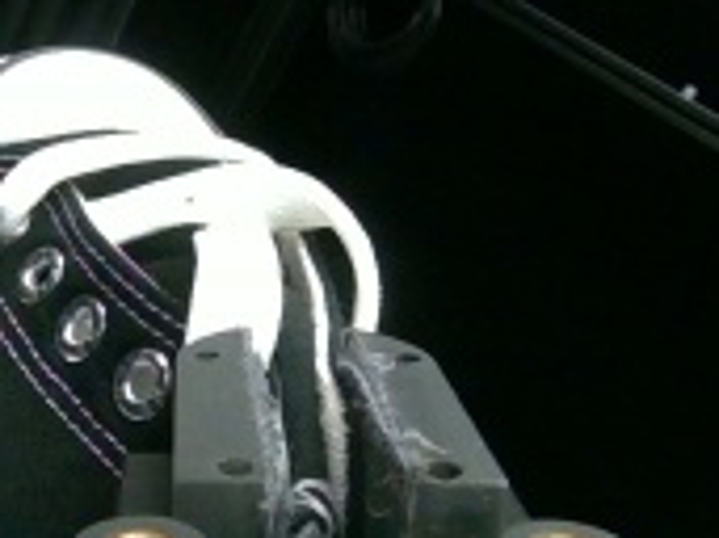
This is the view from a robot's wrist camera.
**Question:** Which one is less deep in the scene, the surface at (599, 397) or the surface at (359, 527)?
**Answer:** surface at (359, 527)

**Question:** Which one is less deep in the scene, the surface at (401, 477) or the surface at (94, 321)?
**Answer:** surface at (401, 477)

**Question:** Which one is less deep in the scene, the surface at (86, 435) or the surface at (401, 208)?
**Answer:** surface at (86, 435)

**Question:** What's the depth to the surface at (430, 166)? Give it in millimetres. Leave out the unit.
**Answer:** 1545

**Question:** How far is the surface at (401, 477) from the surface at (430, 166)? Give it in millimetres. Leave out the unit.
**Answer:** 1481

